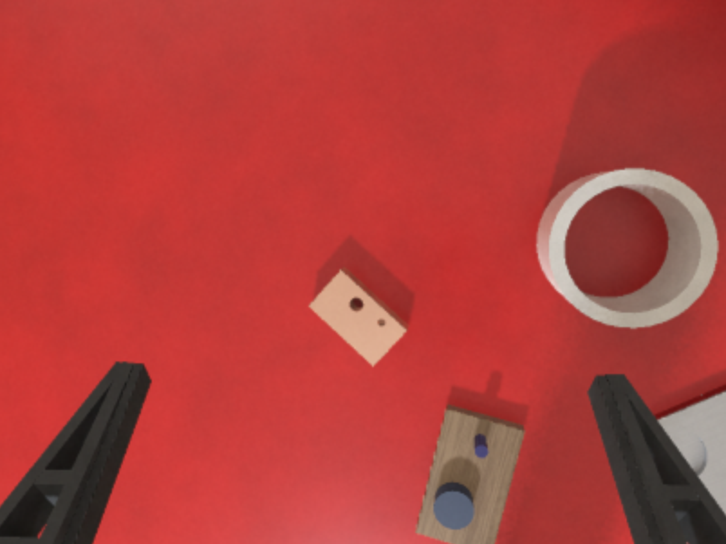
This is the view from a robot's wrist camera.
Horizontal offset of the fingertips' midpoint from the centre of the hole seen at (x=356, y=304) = 2.3in
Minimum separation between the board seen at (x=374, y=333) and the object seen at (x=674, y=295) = 4.0in
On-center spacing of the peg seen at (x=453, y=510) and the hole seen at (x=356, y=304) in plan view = 6.1in
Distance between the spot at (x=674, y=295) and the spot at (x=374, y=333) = 7.5in
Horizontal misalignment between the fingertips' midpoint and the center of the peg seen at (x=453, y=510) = 6.9in
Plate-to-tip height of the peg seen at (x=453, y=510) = 0.5in
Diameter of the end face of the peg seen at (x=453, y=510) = 1.1in
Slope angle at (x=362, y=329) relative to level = 0°
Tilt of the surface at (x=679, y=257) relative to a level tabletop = 90°
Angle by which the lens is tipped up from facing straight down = 13°
